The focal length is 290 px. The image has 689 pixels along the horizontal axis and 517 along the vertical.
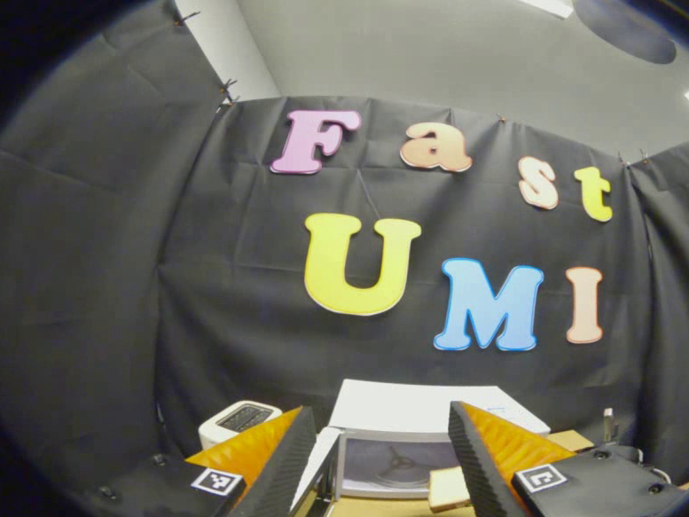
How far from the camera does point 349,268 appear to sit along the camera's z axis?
0.845 metres

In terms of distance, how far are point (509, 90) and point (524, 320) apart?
1971 millimetres

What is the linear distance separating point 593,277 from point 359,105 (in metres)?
1.172

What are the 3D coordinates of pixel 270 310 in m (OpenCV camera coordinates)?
(-0.219, 0.170, 0.802)

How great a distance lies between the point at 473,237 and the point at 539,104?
1811 mm

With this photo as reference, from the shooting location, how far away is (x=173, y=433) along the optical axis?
0.732 metres

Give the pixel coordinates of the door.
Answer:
[306, 505]

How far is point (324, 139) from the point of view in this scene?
965mm

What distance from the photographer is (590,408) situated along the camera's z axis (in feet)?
1.980

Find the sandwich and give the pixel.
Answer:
(449, 489)

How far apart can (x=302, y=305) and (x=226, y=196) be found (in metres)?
0.499

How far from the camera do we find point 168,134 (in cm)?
74.6

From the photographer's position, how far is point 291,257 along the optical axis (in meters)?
0.848

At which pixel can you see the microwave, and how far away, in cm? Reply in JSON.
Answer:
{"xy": [432, 405], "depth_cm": 51.1}

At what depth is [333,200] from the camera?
899 millimetres

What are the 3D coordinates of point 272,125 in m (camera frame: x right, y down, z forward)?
(-0.293, -0.590, 0.975)

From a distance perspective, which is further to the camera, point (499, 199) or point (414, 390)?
point (499, 199)

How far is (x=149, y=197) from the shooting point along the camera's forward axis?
730 millimetres

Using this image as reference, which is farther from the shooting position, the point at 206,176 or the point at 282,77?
the point at 282,77

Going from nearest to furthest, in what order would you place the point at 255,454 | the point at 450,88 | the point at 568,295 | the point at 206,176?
the point at 255,454
the point at 568,295
the point at 206,176
the point at 450,88

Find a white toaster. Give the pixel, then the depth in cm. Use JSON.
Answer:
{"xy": [239, 419], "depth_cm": 51.8}
